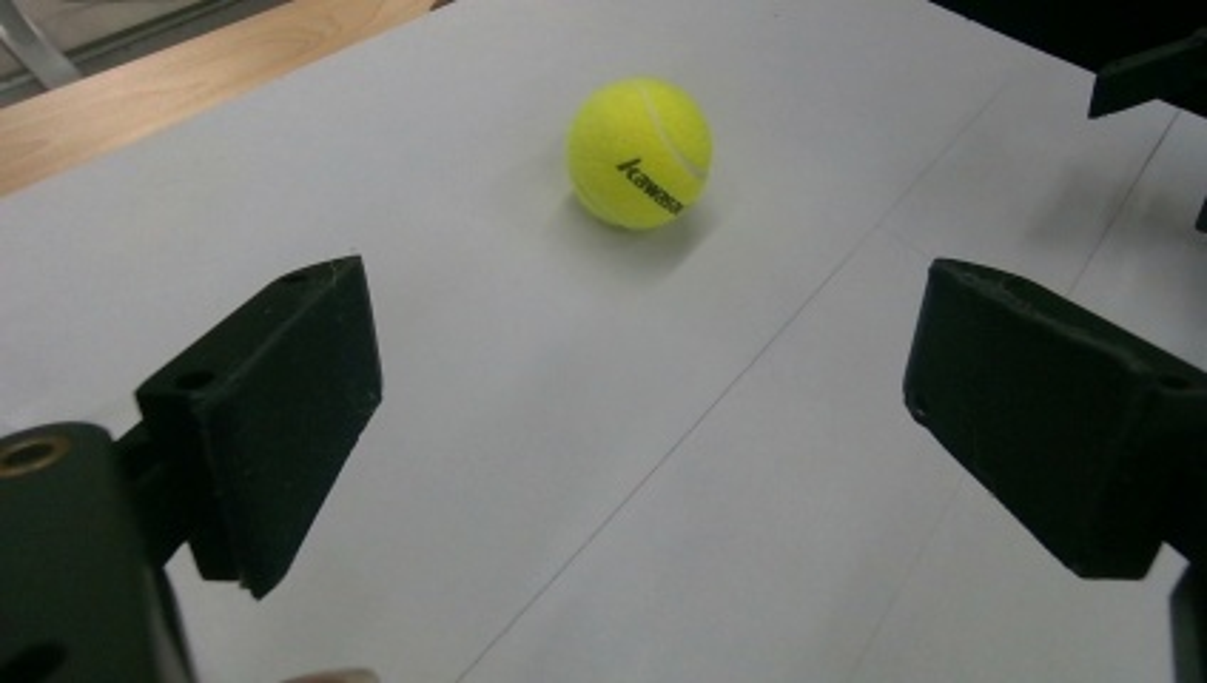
Determine whether the tennis ball is wider than 0.04 m. Write 1 for yes and 0 for no.
1
Give me the depth of the tennis ball. Give it in metres.
0.25 m
